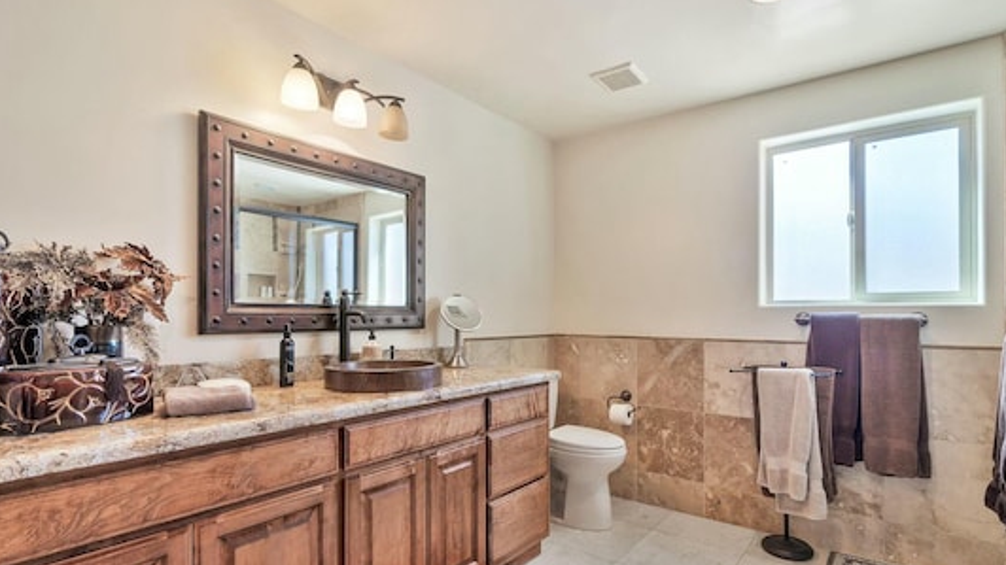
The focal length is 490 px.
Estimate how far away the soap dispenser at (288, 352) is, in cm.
180.9
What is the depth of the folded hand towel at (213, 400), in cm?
130.8
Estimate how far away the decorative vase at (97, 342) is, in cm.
136.5
